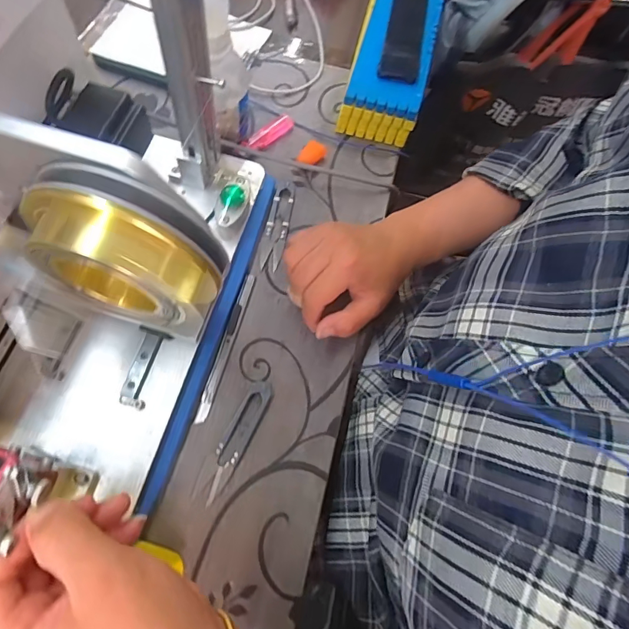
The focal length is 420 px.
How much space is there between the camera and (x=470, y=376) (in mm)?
249

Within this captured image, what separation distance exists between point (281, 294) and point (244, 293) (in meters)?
0.036

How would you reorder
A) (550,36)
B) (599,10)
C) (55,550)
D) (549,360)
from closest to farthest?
(55,550)
(549,360)
(599,10)
(550,36)

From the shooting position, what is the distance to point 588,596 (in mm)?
172

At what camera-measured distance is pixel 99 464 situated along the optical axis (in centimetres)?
31.8

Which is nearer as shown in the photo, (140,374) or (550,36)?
(140,374)

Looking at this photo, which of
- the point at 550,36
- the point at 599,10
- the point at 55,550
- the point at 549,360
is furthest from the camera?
the point at 550,36

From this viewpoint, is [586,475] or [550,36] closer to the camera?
[586,475]

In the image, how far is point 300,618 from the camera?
28.7 cm

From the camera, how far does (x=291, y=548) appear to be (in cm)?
34.3

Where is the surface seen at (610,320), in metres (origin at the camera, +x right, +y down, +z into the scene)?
(0.134, 0.001, 0.215)

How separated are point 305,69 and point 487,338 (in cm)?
41.7

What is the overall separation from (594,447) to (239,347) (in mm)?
263

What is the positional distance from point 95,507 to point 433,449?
0.193 metres

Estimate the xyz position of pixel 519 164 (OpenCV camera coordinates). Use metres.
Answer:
(0.179, -0.137, 0.390)

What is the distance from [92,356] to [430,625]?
0.289m

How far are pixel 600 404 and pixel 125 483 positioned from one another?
0.301 m

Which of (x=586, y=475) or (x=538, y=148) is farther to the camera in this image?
(x=538, y=148)

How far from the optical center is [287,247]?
0.377m

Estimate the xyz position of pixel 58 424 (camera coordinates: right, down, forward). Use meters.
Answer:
(-0.206, 0.087, 0.321)

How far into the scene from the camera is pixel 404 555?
242 mm

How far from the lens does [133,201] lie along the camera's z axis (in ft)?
0.622

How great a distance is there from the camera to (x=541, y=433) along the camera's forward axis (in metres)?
0.215
